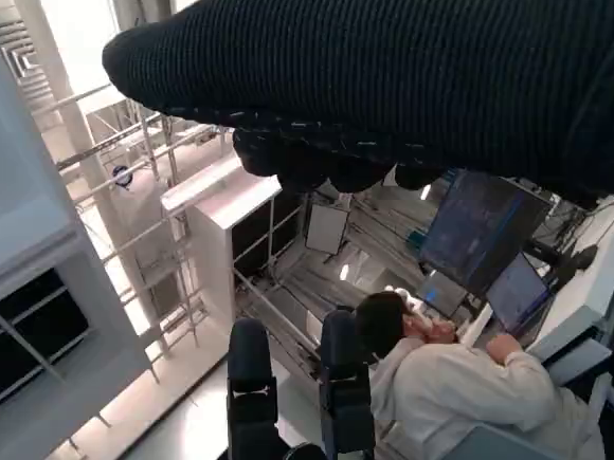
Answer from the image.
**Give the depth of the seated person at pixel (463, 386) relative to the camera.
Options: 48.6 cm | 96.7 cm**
96.7 cm

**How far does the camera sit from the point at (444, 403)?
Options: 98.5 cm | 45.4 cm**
98.5 cm

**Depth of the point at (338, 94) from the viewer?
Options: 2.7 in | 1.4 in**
2.7 in

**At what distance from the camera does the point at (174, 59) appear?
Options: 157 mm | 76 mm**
76 mm

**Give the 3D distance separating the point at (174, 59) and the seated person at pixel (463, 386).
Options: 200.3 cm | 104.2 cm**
104.2 cm

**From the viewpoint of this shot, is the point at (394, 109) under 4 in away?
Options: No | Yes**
Yes

